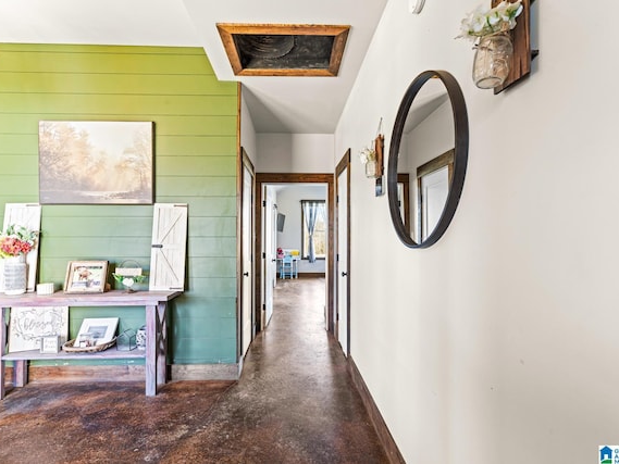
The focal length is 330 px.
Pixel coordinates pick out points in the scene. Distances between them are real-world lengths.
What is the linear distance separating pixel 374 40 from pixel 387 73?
472mm

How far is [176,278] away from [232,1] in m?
2.21

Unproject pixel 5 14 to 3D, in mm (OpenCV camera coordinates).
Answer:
(-2443, -1749, 2533)

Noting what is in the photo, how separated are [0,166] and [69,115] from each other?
0.77 meters

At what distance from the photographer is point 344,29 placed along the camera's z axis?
2.28m

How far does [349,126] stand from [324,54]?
80 cm

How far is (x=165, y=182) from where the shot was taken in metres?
3.00

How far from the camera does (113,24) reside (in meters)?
2.67

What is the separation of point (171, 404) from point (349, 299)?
1.84 metres

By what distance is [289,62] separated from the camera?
2816mm

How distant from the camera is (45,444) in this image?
6.74 feet

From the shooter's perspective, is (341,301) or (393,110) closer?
(393,110)

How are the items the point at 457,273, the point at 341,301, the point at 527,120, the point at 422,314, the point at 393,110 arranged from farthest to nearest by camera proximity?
the point at 341,301 → the point at 393,110 → the point at 422,314 → the point at 457,273 → the point at 527,120

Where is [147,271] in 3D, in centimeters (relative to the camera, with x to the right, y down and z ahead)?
(-151, 36, 297)

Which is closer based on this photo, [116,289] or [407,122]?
[407,122]

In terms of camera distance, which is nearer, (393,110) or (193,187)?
(393,110)

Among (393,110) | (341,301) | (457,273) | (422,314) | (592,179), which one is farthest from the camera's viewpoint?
(341,301)

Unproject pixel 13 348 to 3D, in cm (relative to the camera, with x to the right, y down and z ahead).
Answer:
(-262, 103, 279)

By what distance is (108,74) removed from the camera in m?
2.97

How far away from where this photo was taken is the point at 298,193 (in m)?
10.6

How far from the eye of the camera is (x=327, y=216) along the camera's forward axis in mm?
4476

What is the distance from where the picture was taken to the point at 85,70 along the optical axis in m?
2.96

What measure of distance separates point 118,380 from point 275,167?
3.11m
